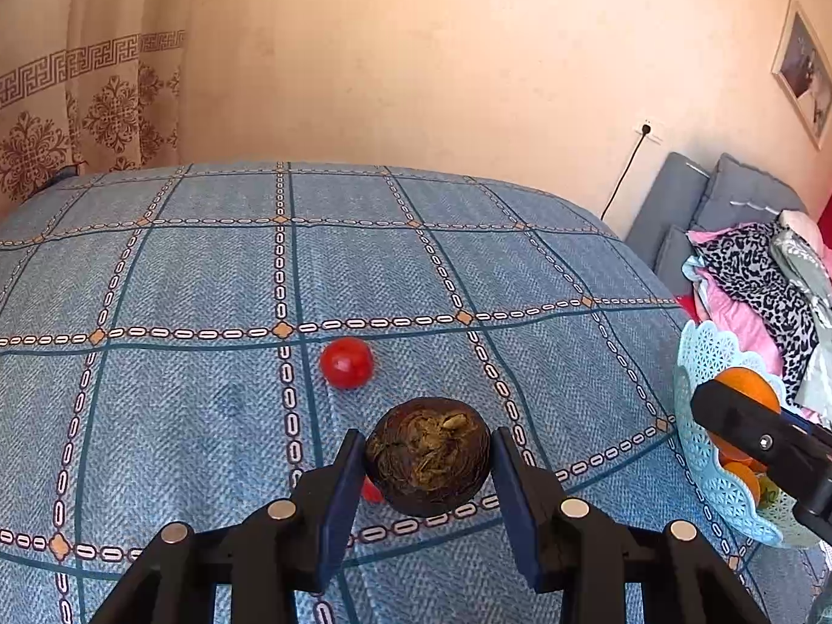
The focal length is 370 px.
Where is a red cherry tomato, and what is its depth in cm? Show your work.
Location: (345, 362)
Endpoints: (322, 376), (372, 351)
Size in pixels = √((372 - 322)² + (376 - 351)²) = 56 px
Actual size ≈ 3.0 cm
Distance from the camera = focal length · actual size / size in pixels = 370 · 3.0 / 56 = 19.8 cm
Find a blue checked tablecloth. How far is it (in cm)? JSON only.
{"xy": [190, 403], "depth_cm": 16.4}
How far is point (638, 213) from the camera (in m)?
1.347
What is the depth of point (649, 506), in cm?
19.2
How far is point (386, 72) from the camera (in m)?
0.799
